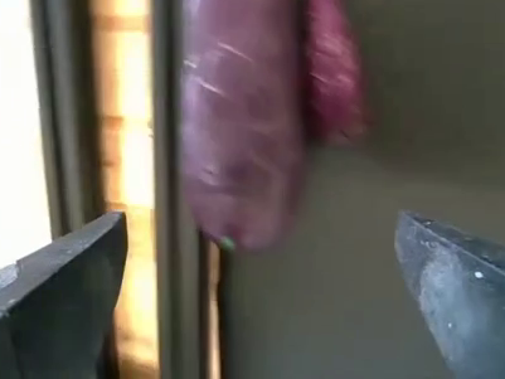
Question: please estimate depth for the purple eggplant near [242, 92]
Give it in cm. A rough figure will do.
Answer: 13 centimeters

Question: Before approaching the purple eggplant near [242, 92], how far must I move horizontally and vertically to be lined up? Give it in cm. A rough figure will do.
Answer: 1 centimeter left, 3 centimeters up

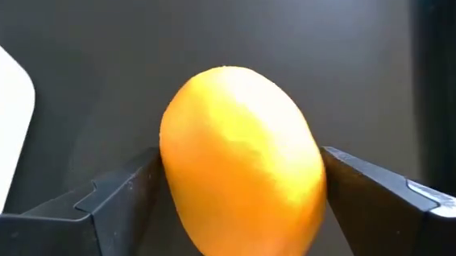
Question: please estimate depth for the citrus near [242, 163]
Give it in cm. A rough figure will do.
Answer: 8 centimeters

